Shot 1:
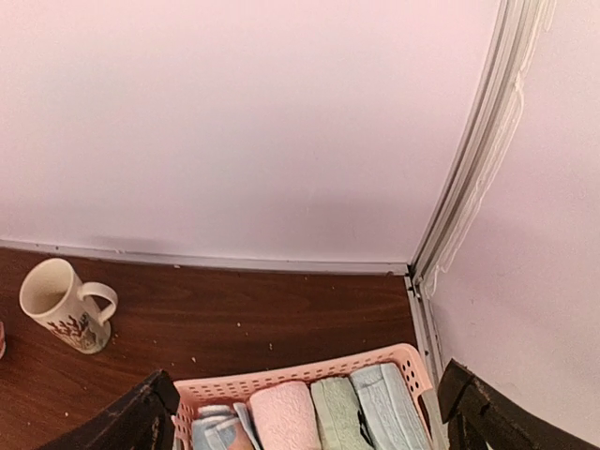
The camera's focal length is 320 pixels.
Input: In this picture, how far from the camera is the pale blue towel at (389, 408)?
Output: Roughly 30.8 cm.
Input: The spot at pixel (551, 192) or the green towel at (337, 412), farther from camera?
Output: The green towel at (337, 412).
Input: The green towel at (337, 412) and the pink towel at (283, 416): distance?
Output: Roughly 6.0 cm.
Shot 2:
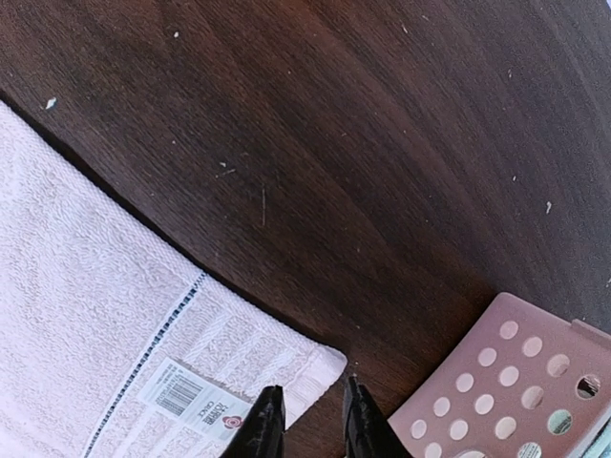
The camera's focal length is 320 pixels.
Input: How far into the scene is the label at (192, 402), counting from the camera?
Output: Roughly 12.2 cm.
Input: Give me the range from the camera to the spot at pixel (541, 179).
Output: Roughly 13.1 cm.
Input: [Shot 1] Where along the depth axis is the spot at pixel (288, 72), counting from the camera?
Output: Roughly 32.9 cm.
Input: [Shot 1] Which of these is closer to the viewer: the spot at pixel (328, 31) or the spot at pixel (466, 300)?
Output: The spot at pixel (328, 31).
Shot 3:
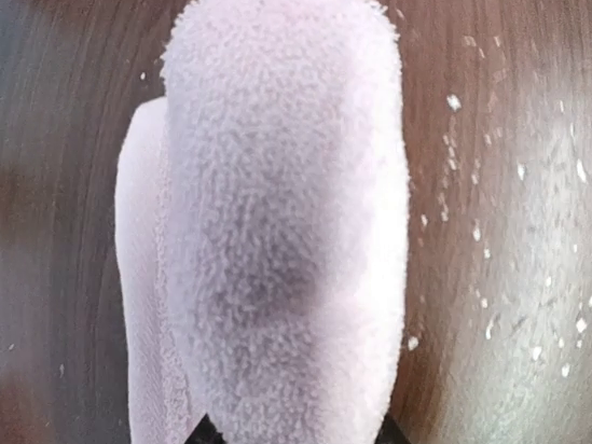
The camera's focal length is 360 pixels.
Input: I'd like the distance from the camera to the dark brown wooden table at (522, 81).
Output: Roughly 9.3 cm.
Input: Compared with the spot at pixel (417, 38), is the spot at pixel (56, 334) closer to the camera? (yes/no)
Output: No.
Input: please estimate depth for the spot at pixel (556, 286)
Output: Roughly 8.9 cm.
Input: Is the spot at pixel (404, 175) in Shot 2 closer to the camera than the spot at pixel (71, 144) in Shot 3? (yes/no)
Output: Yes.
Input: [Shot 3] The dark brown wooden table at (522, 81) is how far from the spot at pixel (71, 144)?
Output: Roughly 18.6 cm.
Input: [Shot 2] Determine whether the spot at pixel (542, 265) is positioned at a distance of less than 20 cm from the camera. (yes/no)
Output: Yes.
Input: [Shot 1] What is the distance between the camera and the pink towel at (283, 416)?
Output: Roughly 30.0 cm.
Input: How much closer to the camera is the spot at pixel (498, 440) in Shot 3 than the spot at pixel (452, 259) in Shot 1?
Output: 39.8 cm.
